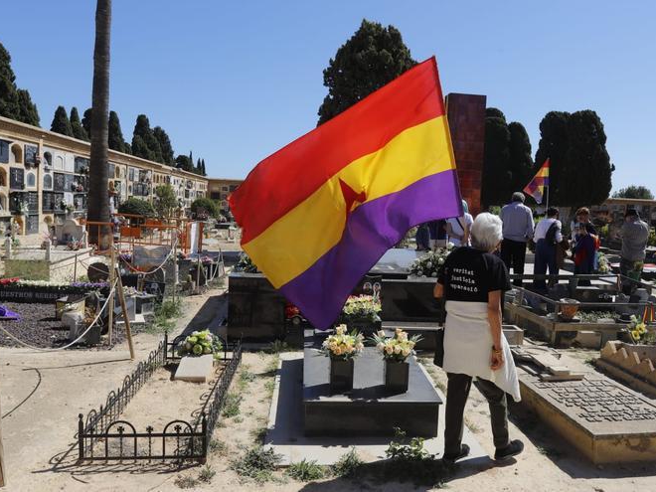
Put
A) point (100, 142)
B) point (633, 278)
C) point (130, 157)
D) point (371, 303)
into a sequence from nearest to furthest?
1. point (371, 303)
2. point (633, 278)
3. point (100, 142)
4. point (130, 157)

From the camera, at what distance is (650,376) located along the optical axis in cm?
690

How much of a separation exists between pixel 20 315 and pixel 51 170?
67.3 feet

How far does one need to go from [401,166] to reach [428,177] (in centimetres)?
24

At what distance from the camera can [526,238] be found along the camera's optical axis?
11.0m

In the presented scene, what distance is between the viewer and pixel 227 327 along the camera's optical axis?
30.1 ft

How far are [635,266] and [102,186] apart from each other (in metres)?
15.0

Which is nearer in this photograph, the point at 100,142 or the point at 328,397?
the point at 328,397

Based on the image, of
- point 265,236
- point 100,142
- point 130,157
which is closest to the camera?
point 265,236

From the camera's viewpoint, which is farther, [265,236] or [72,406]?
[72,406]

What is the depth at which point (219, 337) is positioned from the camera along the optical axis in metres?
8.81

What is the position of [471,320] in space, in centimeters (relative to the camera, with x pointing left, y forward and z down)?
(-111, 431, 57)

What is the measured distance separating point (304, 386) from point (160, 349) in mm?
2758

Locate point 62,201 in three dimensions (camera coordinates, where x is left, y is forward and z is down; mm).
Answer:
(13662, 30086, -2310)

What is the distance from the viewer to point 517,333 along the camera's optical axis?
27.8ft

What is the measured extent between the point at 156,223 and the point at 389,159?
32.4 metres

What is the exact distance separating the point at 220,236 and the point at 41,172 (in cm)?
1052

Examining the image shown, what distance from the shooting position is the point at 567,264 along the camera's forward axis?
18.5 metres

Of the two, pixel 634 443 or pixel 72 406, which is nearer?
pixel 634 443

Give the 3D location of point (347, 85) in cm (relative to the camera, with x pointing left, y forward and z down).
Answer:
(-106, 3040, -859)

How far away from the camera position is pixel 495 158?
45.9 meters

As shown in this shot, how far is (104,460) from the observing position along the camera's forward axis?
488 centimetres

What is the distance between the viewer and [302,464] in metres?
4.74
